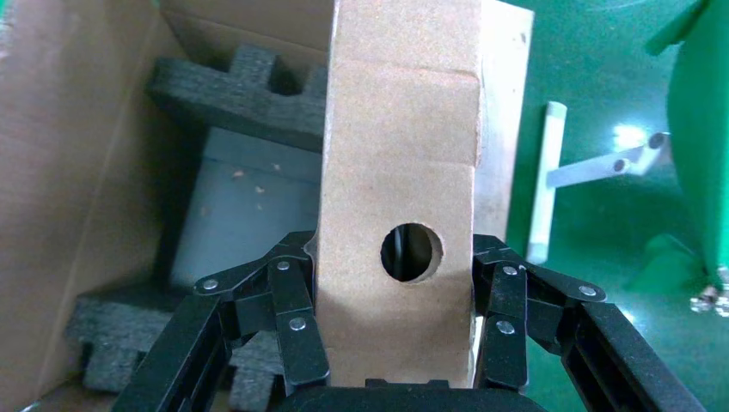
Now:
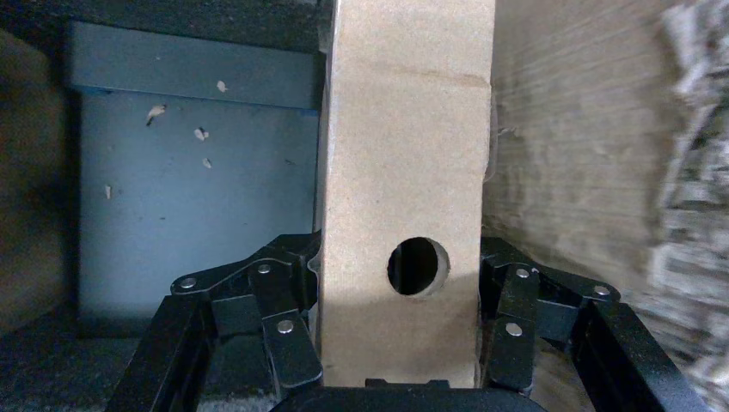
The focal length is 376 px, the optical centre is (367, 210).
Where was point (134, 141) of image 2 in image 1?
[222, 188]
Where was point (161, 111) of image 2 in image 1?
[241, 173]
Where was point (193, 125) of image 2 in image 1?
[256, 184]
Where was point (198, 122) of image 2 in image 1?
[259, 183]
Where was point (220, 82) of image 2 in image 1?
[276, 164]
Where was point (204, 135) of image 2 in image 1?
[261, 190]
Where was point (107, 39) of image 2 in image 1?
[224, 135]
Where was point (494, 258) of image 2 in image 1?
on the gripper
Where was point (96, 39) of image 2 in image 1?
[219, 134]
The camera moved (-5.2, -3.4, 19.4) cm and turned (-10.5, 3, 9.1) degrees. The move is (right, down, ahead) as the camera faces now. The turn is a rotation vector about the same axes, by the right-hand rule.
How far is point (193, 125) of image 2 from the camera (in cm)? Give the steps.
Same point in image 1: (256, 184)
Lens distortion: small
Without the rotation = (256, 184) rotated by (10.5, -3, -9.1) degrees = (223, 133)
Disparity in x = 223 - 193 = 30 px
Pixels from centre = 223 - 367 = -144 px
Depth = (focal length * move right - pixels from centre * move ahead) / disparity = (376 * (-5.2) - (-144) * 19.4) / 30 = (-1955.2 - (-2793.6)) / 30 = 838.4 / 30 = 27.9 cm
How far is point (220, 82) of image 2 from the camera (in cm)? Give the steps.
Same point in image 1: (276, 164)
Lens distortion: small
Without the rotation = (276, 164) rotated by (10.5, -3, -9.1) degrees = (239, 108)
Disparity in y = 108 - 82 = 26 px
Pixels from centre = 108 - 210 = -102 px
Depth = (focal length * move down - pixels from centre * move ahead) / disparity = (376 * (-3.4) - (-102) * 19.4) / 26 = (-1278.4 - (-1978.8)) / 26 = 700.4 / 26 = 26.9 cm
